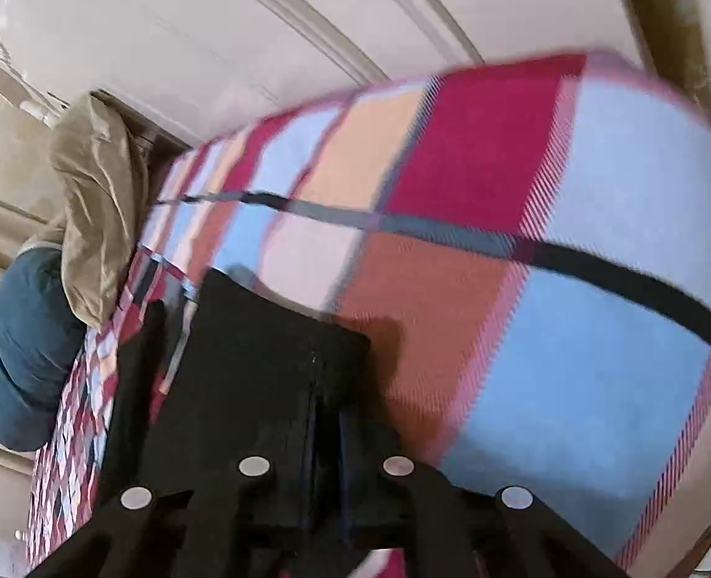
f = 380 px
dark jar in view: No.
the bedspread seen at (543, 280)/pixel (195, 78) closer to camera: The bedspread seen at (543, 280).
